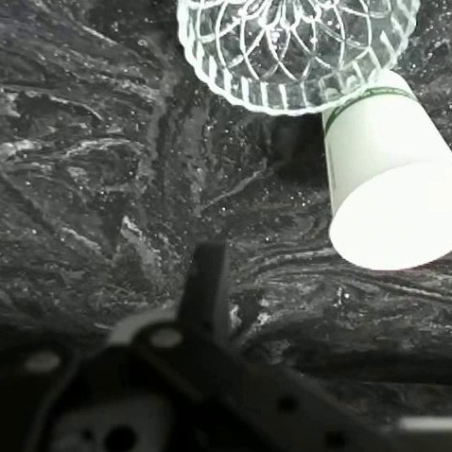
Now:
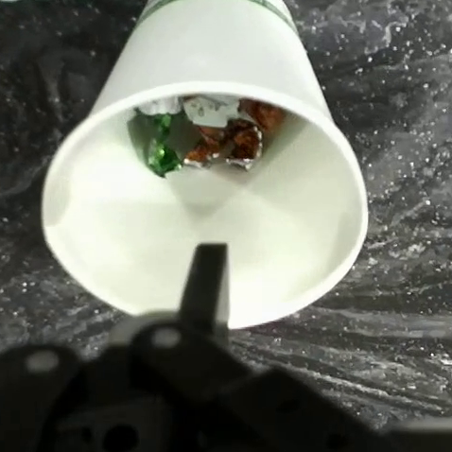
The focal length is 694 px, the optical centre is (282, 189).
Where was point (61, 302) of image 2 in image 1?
[246, 254]
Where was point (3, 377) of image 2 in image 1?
on the gripper
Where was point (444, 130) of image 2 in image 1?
out of view
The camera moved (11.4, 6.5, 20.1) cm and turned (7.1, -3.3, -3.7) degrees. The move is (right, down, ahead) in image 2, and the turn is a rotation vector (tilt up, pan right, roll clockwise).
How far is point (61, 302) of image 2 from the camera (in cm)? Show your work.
Same point in image 1: (246, 254)
Lens distortion: small
Without the rotation = (246, 254) rotated by (-7.1, 3.3, 3.7) degrees = (279, 341)
Parallax in x = 279 - 61 = 218 px
Pixels from centre = 279 - 282 = -3 px
Depth = (focal length × move right - pixels from centre × move ahead) / parallax = (694 × 11.4 - (-3) × 20.1) / 218 = (7911.6 - (-60.3)) / 218 = 7971.9 / 218 = 36.6 cm
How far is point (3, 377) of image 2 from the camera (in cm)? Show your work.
Same point in image 1: it moves with the camera, so can't triangulate
Depth ≈ 10.3 cm
